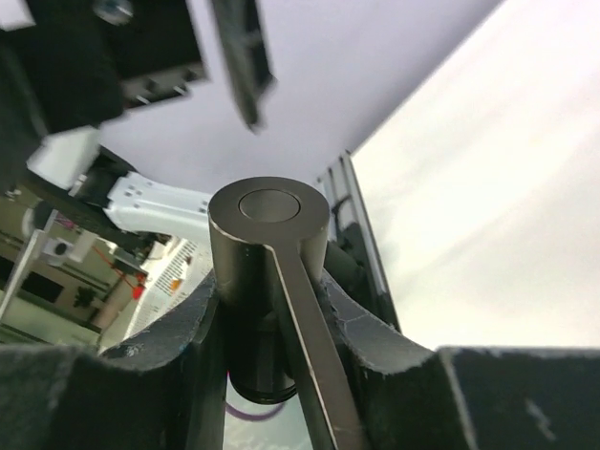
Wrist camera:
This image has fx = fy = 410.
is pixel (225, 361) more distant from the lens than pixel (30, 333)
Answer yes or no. No.
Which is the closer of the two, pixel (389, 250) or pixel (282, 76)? Pixel (389, 250).
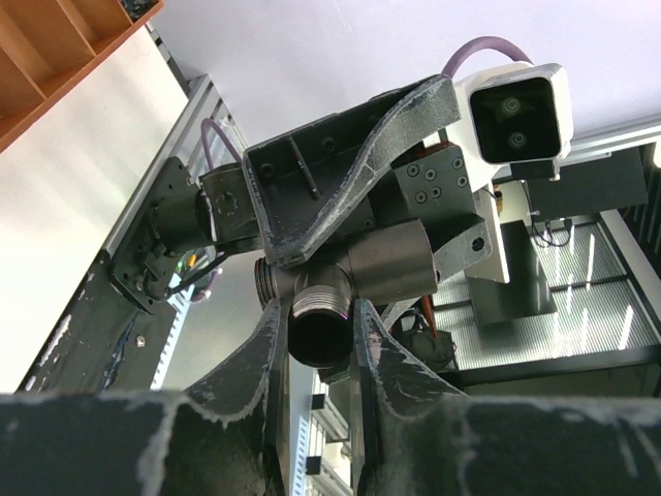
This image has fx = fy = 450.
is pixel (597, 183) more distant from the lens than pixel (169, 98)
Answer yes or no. Yes.
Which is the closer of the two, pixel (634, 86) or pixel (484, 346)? Pixel (634, 86).
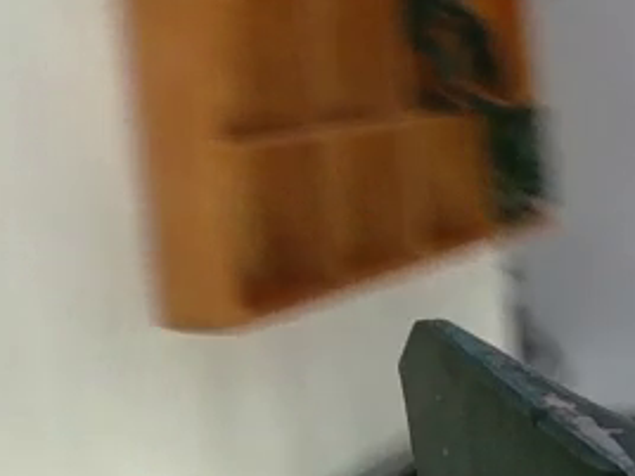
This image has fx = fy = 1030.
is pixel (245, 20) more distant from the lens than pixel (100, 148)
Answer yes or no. Yes.
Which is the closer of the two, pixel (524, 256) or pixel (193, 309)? Pixel (193, 309).
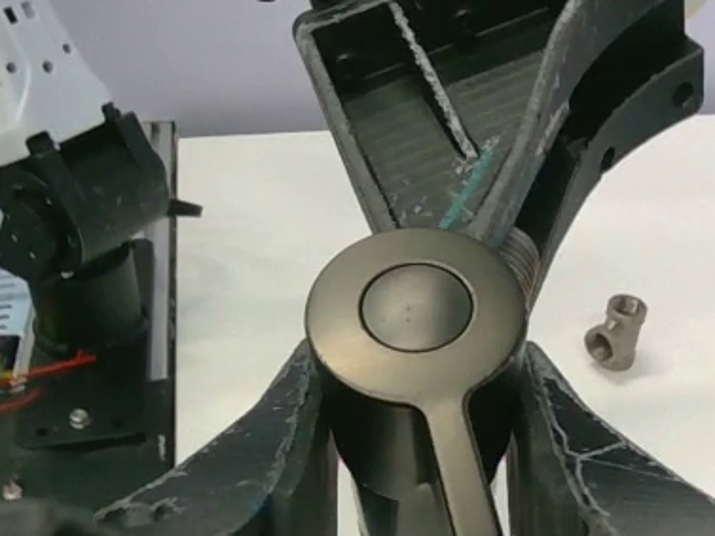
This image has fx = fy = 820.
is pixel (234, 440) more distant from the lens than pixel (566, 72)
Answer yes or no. No.
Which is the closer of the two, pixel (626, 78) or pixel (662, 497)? Pixel (662, 497).
